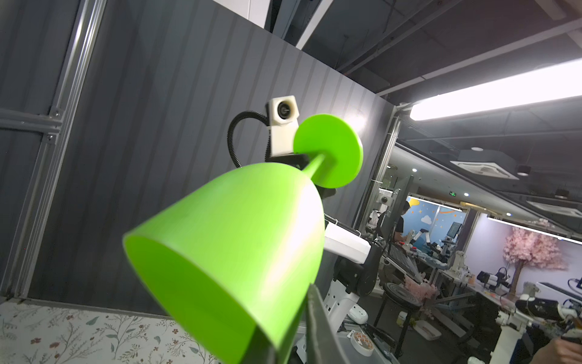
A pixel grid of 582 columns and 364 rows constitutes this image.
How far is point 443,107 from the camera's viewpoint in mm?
645

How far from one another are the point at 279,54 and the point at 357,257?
633 mm

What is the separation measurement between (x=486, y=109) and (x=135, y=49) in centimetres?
98.4

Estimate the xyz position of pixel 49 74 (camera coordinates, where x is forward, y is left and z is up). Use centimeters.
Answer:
(50.5, 60.1, 25.0)

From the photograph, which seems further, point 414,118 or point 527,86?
point 414,118

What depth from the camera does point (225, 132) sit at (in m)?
0.676

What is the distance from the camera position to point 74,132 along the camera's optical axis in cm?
57.5

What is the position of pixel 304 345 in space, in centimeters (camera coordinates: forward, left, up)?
(53.3, -3.4, -40.0)

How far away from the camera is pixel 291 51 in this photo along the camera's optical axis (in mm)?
694

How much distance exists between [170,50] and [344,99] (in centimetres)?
58.8

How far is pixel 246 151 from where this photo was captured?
0.702 m

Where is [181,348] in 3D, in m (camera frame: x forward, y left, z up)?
(0.573, 0.309, -0.439)

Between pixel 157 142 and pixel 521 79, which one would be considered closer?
pixel 521 79

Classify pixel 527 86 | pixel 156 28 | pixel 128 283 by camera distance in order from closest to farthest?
pixel 527 86 → pixel 156 28 → pixel 128 283

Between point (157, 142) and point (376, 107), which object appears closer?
point (157, 142)

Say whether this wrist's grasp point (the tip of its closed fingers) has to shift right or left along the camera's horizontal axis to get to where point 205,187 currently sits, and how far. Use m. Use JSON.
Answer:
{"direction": "left", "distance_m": 0.040}

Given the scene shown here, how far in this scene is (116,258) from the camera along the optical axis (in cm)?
64.4

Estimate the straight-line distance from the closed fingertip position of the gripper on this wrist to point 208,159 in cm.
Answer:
65.3

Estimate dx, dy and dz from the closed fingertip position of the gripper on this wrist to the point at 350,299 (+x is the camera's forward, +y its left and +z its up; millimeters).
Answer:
(412, -148, -221)

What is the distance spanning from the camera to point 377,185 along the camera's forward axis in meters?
0.836

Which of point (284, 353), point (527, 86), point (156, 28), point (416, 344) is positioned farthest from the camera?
point (416, 344)

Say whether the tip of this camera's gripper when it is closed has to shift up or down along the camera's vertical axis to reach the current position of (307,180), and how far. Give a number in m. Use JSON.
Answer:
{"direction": "up", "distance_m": 0.052}

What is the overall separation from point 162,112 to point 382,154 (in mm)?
798

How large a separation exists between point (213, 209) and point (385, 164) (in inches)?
33.93

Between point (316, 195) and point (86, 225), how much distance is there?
81.1 cm

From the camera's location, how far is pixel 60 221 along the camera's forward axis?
1.952 feet

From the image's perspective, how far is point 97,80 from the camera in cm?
57.3
